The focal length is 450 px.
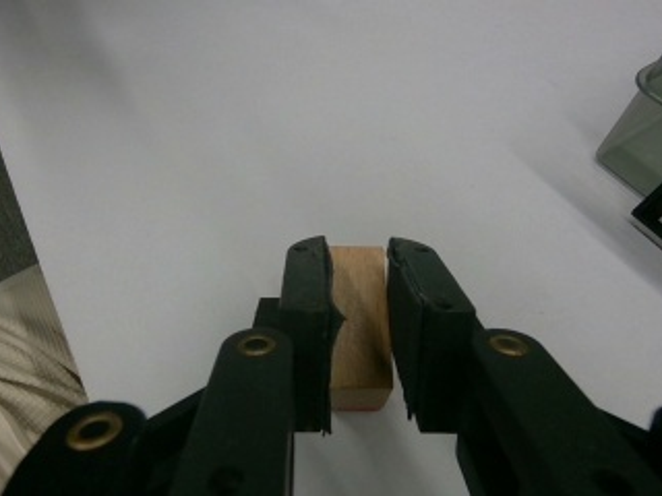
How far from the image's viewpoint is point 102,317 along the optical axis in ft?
0.427

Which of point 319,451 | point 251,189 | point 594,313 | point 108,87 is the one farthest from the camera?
point 108,87

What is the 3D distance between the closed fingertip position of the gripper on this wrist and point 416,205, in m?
0.051

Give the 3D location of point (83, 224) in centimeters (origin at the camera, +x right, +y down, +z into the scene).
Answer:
(-8.3, -0.8, 14.7)

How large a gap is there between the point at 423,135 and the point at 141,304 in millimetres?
114

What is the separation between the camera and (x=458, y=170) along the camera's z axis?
160 mm

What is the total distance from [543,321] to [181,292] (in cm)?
10.7

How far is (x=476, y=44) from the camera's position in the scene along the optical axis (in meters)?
0.197

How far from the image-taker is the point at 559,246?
144mm

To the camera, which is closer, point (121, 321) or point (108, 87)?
point (121, 321)

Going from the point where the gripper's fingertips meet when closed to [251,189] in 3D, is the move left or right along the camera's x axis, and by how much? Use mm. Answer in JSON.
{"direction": "left", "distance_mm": 33}

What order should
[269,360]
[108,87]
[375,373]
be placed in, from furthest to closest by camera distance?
[108,87] > [375,373] > [269,360]

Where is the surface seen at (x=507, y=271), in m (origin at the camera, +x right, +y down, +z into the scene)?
(0.054, 0.007, 0.139)

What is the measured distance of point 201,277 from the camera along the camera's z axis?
13.7 centimetres

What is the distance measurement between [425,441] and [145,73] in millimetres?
174

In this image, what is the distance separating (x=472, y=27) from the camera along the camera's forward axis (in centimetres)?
20.3

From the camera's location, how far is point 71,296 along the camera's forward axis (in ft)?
0.438

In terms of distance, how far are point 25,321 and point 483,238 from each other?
0.232 metres

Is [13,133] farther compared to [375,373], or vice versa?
[13,133]

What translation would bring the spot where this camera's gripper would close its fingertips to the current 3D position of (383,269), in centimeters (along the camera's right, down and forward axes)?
(0.5, -0.4, -1.6)

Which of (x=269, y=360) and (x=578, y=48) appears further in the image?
(x=578, y=48)

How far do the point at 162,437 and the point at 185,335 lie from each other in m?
0.068

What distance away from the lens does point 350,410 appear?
116 mm

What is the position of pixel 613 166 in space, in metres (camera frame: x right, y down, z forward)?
(0.097, -0.028, 0.156)

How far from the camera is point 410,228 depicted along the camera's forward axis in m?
0.147

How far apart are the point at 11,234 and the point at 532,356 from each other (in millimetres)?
1197

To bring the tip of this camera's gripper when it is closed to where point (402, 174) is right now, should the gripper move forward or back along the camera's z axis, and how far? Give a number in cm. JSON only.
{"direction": "forward", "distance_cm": 4.6}
